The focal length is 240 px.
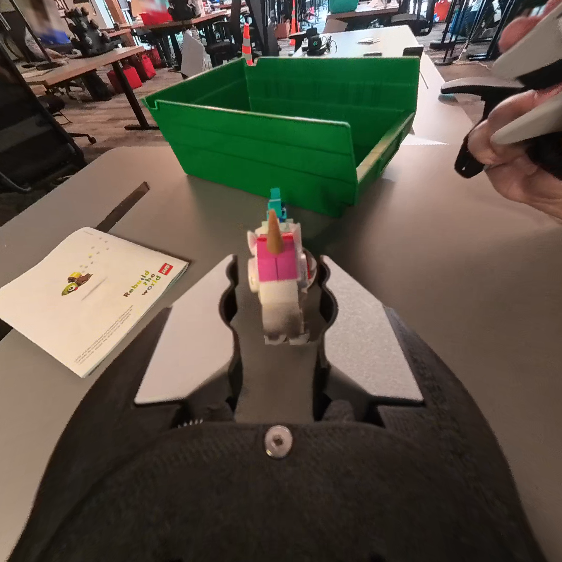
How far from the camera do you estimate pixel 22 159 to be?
1.345 m

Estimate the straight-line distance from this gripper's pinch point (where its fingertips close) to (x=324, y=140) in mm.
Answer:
125

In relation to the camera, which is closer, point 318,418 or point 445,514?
point 445,514

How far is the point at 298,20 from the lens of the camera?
4.065 metres

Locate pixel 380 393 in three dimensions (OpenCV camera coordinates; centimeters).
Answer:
(2.7, 3.0, 6.3)

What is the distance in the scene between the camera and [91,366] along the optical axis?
188 mm

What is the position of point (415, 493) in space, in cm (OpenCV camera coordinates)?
(2.5, 3.9, 4.3)

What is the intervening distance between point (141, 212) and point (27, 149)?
1.763m

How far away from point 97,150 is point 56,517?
352.0 centimetres

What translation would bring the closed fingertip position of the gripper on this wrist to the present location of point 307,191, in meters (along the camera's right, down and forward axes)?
(0.030, -0.085, 0.113)

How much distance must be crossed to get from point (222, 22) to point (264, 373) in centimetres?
505.6

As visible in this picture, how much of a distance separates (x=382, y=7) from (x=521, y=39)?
153.32 inches

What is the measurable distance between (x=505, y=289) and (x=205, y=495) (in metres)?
0.256

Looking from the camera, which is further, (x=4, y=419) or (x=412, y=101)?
(x=412, y=101)

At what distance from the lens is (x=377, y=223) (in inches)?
10.37

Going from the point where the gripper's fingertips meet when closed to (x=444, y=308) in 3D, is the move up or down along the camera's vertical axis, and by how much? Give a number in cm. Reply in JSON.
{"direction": "down", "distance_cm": 3.7}

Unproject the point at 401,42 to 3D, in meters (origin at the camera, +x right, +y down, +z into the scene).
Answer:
(0.739, -1.464, 1.446)

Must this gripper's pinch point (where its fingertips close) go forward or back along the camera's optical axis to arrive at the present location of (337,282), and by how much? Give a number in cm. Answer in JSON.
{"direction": "back", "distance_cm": 4.4}

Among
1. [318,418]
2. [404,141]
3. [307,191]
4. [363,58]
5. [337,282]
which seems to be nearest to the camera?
[337,282]

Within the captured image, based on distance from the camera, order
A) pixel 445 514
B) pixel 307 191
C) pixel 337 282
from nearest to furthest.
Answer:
1. pixel 445 514
2. pixel 337 282
3. pixel 307 191

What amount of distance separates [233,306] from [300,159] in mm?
195

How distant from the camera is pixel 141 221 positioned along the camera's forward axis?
0.308m

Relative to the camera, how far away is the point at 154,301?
0.223 metres

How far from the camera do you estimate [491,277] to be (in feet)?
0.677

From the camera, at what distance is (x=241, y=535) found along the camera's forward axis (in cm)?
3.9

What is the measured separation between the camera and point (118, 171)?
0.405 m

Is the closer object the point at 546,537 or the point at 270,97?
the point at 546,537
